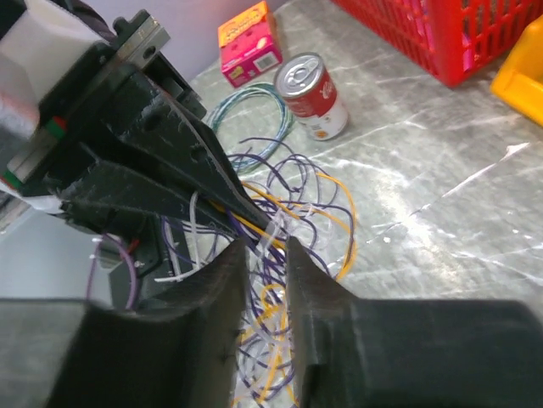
[INFO] dist the soup can at (314,86) to the surface at (370,176): 129 millimetres
[INFO] the surface at (430,233) camera range: 355 millimetres
[INFO] range the surface at (430,233) to the surface at (214,71): 523 millimetres
[INFO] distance between the surface at (437,39) and the surface at (452,271): 235 millimetres
